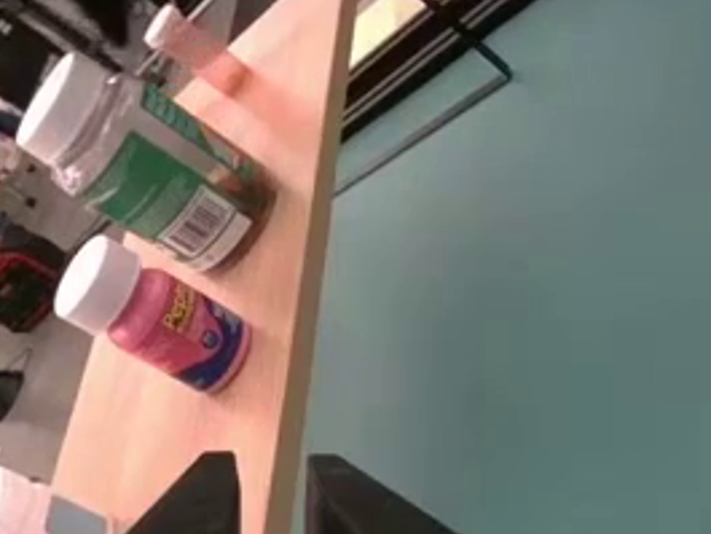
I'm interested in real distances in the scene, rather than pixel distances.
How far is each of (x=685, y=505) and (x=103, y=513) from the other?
0.253 metres

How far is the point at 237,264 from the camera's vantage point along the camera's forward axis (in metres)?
0.421

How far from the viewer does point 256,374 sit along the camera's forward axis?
362mm

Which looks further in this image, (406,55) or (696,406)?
(406,55)

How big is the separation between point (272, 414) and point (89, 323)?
8.3cm

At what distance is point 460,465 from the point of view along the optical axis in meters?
0.466

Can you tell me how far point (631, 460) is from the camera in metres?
0.397

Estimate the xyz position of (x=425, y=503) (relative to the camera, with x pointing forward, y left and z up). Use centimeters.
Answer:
(46.8, -3.6, -12.6)

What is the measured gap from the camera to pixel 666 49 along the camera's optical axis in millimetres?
508

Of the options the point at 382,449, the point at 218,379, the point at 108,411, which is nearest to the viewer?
the point at 218,379

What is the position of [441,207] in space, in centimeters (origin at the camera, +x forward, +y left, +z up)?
(58.8, -5.2, 3.7)

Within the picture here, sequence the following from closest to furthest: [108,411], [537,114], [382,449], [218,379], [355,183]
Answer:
[218,379] → [108,411] → [382,449] → [537,114] → [355,183]

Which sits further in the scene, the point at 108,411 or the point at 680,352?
the point at 108,411

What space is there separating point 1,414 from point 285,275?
373.9 cm

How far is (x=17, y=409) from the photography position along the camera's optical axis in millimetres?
3634

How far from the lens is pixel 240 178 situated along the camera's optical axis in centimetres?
40.3

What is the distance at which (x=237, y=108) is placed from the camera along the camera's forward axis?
1.725ft

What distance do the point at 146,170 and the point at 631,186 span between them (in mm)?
250

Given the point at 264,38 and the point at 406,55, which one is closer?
the point at 264,38

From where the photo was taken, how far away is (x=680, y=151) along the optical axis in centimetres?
46.6

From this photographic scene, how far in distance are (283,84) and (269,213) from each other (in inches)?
4.28

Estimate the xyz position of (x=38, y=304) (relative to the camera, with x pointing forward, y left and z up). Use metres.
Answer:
(3.831, 1.459, -0.166)

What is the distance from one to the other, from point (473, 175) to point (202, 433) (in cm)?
28.2
